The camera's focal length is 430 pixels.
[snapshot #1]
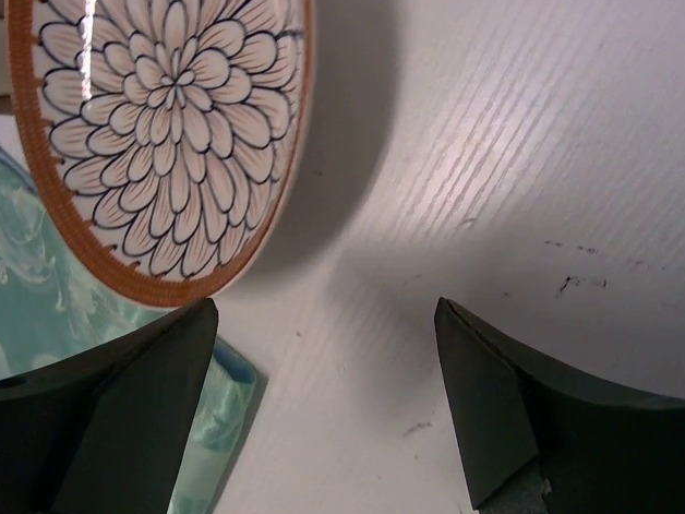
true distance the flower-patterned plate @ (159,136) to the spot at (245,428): 162 millimetres.
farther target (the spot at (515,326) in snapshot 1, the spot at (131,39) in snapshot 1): The spot at (131,39) in snapshot 1.
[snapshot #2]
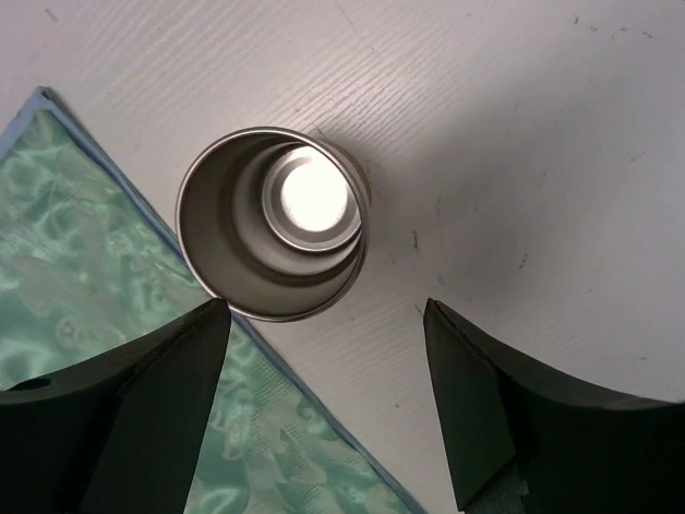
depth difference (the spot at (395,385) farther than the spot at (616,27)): 69 millimetres.
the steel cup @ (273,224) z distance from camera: 254 millimetres.
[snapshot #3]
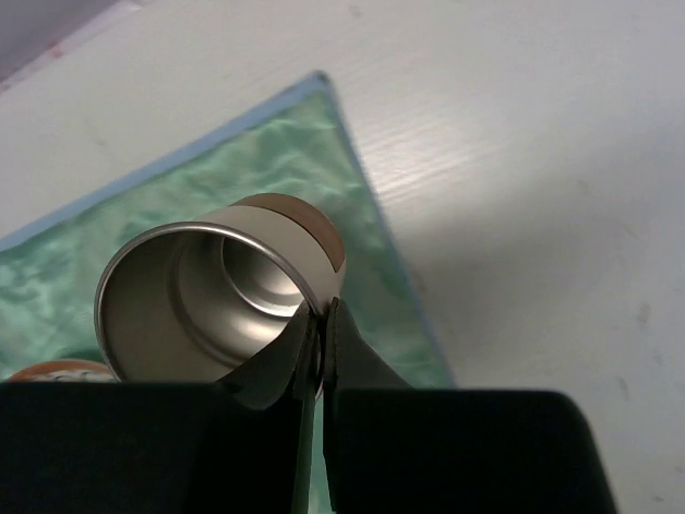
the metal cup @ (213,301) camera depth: 187 millimetres.
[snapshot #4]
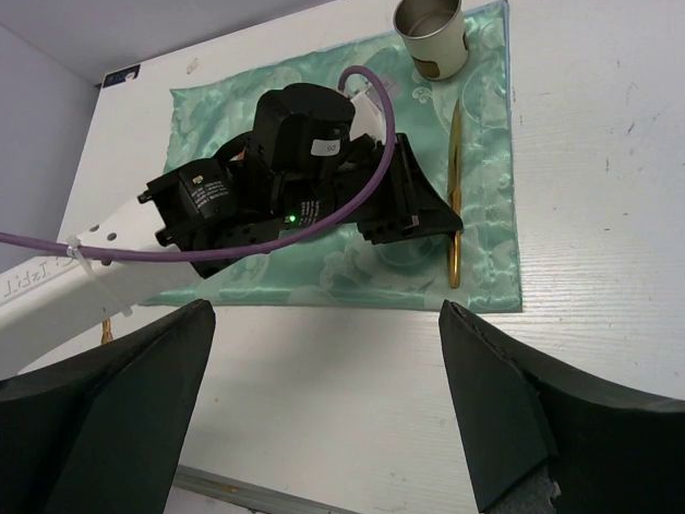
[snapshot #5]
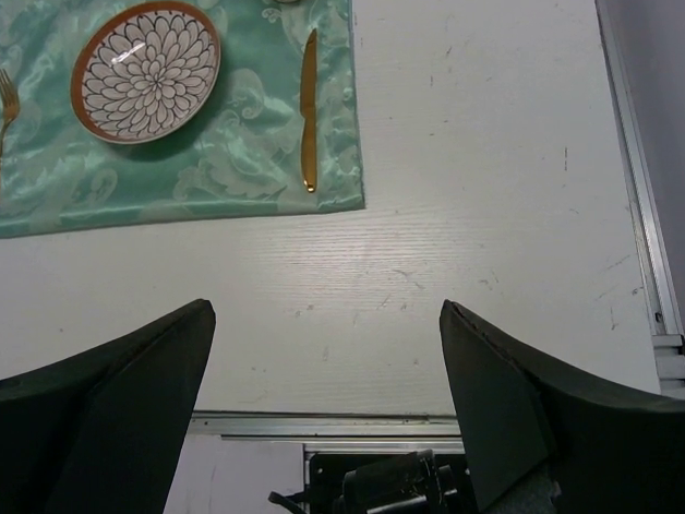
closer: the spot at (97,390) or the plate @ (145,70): The spot at (97,390).
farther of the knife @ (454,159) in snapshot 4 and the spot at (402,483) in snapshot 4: The knife @ (454,159) in snapshot 4.
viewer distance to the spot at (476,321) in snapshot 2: 252 millimetres.
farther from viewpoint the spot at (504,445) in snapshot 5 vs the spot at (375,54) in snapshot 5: The spot at (375,54) in snapshot 5.
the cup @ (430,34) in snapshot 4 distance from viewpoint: 473 millimetres.
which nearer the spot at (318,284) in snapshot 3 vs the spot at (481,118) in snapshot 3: The spot at (318,284) in snapshot 3.
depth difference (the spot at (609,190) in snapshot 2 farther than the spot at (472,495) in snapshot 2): 125 millimetres.
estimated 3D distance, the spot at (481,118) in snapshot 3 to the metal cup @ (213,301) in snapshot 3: 178 millimetres.
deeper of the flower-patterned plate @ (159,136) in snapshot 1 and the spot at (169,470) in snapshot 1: The flower-patterned plate @ (159,136) in snapshot 1.
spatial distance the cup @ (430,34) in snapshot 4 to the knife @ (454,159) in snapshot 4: 139 millimetres.
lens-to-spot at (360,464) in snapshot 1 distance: 193 millimetres.
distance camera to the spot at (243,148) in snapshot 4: 338 millimetres.
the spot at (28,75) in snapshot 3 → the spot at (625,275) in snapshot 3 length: 416 millimetres.
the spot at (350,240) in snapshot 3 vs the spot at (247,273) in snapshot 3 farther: The spot at (350,240) in snapshot 3.
